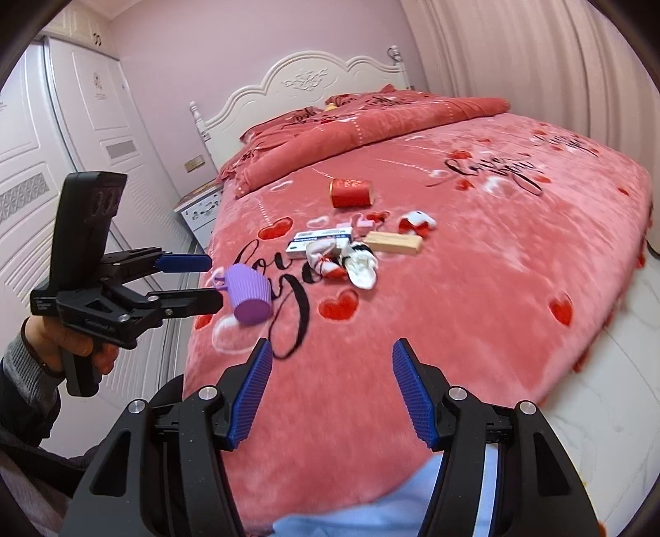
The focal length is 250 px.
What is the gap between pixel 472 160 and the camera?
0.573 meters

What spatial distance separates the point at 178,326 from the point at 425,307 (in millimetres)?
1285

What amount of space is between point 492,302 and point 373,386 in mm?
169

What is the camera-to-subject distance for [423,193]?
0.496 metres

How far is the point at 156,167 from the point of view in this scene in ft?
4.889

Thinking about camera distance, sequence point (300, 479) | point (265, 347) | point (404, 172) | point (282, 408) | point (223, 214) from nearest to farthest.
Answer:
1. point (265, 347)
2. point (300, 479)
3. point (282, 408)
4. point (404, 172)
5. point (223, 214)

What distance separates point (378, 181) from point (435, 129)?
26.88 inches

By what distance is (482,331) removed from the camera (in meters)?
0.238

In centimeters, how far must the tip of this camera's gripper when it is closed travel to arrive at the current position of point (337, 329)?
16.9

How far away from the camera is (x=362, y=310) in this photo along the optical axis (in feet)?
1.012

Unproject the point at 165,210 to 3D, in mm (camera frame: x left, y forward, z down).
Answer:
(1152, 1478, -492)

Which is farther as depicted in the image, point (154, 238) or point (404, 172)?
point (154, 238)

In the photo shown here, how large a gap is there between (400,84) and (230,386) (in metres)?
2.611

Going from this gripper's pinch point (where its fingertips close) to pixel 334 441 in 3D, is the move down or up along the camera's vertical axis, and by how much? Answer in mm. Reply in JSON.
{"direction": "down", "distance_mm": 114}

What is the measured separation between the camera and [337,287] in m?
0.355

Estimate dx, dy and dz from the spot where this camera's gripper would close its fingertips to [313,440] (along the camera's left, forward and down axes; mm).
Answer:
(16, 81, 116)

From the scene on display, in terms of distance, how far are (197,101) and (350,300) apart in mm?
2079

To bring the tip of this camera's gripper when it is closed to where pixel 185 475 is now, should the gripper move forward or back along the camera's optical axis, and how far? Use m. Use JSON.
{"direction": "back", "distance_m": 0.087}

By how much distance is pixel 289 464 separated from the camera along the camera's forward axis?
0.198 m

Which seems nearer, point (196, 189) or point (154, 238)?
point (154, 238)

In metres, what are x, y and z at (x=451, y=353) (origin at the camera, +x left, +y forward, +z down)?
(-0.126, 0.234, 0.075)

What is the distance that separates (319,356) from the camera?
27.4cm

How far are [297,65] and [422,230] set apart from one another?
203.7 centimetres

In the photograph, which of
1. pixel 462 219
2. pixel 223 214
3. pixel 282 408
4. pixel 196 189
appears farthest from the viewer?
pixel 196 189

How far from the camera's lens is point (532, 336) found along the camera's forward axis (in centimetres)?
21.4

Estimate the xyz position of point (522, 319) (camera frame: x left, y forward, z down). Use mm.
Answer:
(-221, 229, 44)
